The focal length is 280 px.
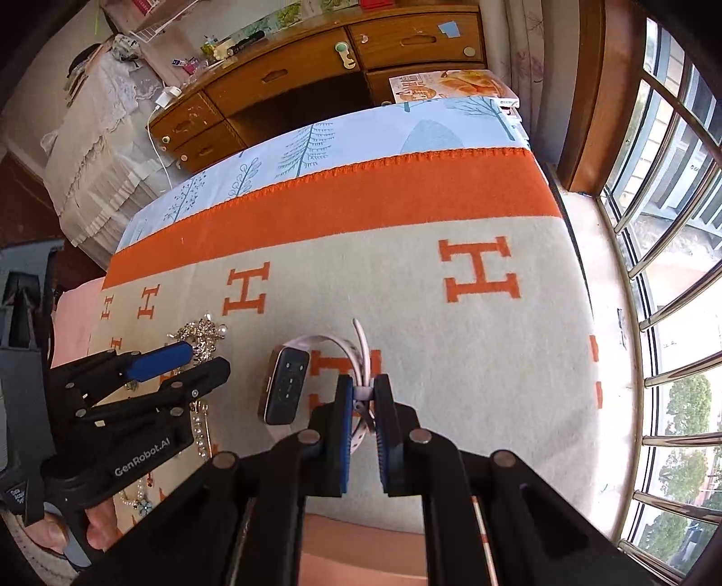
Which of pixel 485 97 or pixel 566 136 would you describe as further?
pixel 566 136

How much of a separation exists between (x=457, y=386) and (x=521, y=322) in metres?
0.052

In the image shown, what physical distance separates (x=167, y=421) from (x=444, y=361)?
14.6 centimetres

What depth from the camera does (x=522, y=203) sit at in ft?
0.536

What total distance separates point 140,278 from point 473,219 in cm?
40.1

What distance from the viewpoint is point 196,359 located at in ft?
0.654

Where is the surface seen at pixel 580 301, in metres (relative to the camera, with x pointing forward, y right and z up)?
(0.130, 0.134, 0.005)

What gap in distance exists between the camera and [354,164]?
0.731 feet

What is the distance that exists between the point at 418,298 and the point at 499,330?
5.2 cm

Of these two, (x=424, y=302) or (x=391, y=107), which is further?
(x=391, y=107)

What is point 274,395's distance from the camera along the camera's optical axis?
13.6 centimetres

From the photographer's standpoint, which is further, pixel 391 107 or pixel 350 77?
pixel 350 77

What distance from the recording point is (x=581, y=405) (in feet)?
0.367

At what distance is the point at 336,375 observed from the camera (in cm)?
16.3

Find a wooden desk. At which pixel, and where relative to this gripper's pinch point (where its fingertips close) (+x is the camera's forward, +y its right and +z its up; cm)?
[316, 77], offset (43.8, -13.0, 70.0)

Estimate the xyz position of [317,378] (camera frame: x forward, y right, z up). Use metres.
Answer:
(0.166, -0.028, -0.042)

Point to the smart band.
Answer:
(289,383)

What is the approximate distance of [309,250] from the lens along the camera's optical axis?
7.98 inches

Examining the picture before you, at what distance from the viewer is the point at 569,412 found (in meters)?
0.113
